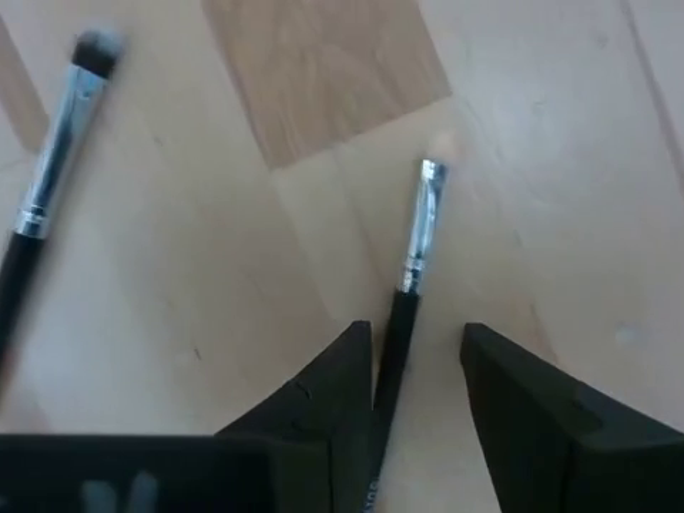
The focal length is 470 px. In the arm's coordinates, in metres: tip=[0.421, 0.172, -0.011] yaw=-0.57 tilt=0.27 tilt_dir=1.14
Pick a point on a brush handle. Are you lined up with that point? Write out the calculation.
Brush handle: pixel (409, 271)
Where the gripper would land: (420, 338)
Error right in the picture ~ -0.003 m
Error up in the picture ~ 0.015 m
Picture right, in the arm's axes = (cos(yaw), sin(yaw)) = (cos(-0.57), sin(-0.57)) = (0.842, -0.540)
Picture up, in the arm's axes = (-sin(yaw), cos(yaw)) = (0.540, 0.842)
Move = error right * picture right + error up * picture up = -0.003 * (0.842, -0.540) + 0.015 * (0.540, 0.842) = (0.006, 0.014) m
Target = tip + move = (0.421, 0.172) + (0.006, 0.014) = (0.427, 0.186) m
Distance to move = sqrt(0.006**2 + 0.014**2) = 0.015 m
Lined up (within 0.02 m)? 0.015 < 0.02, so yes
